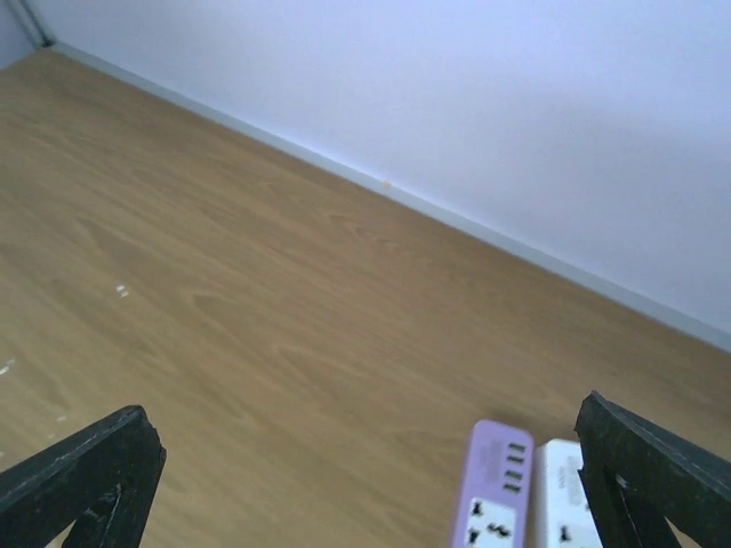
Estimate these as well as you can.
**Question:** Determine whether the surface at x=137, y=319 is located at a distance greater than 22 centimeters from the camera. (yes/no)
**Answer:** yes

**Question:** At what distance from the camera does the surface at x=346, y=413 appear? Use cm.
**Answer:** 40.2 centimeters

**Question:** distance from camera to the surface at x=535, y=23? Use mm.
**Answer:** 325 millimeters

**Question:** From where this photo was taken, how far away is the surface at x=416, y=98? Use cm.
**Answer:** 43.3 centimeters

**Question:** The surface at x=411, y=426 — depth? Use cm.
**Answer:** 39.7 centimeters

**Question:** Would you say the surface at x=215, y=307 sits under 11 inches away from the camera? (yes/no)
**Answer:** no

